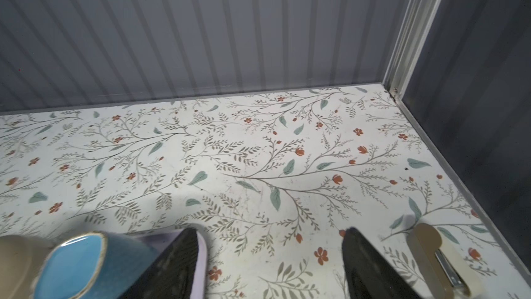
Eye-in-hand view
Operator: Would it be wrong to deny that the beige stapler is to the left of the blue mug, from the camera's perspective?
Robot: no
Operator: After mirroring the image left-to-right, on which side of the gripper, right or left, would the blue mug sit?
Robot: right
